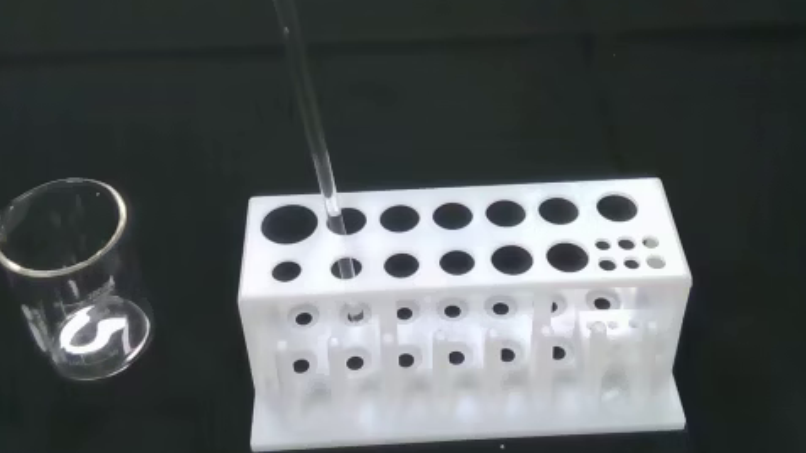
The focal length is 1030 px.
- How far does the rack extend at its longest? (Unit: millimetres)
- 227 millimeters
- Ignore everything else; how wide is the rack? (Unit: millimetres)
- 132 millimeters
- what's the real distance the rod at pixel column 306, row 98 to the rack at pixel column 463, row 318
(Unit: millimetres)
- 146 millimeters
